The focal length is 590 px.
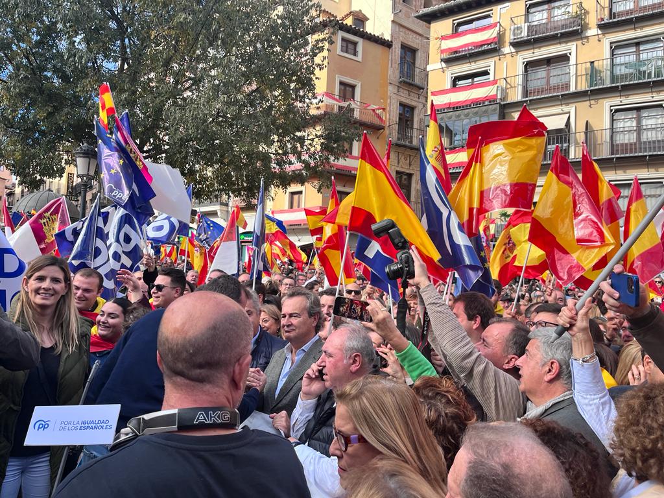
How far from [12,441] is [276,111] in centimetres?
1414

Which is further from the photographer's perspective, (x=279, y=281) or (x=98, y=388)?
(x=279, y=281)

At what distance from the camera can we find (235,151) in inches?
600

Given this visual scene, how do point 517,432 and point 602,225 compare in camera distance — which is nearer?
point 517,432

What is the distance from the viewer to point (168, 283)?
16.2 feet

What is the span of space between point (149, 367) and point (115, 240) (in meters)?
4.92

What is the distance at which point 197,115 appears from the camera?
44.9 feet

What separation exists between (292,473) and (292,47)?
51.7ft

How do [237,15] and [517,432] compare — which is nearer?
[517,432]

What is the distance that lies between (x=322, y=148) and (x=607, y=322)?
1310cm

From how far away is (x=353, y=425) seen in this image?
7.48 ft

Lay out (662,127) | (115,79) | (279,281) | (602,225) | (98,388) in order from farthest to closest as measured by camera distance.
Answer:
(662,127) → (115,79) → (279,281) → (602,225) → (98,388)

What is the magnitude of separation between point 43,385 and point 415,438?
2248mm

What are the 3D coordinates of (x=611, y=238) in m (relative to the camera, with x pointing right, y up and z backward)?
(3.15, 0.12, -6.63)

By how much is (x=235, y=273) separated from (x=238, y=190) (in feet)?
27.4

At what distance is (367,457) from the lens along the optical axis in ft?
7.32

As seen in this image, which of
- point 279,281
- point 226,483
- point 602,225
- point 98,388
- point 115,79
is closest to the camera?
point 226,483

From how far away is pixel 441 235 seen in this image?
5.55m

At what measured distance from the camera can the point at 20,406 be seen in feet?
10.5

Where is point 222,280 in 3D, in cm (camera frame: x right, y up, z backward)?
(-71, -20, -379)

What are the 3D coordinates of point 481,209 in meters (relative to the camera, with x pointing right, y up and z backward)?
(1.57, 0.42, -6.17)

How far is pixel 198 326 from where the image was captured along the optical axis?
64.7 inches

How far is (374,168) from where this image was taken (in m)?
5.84
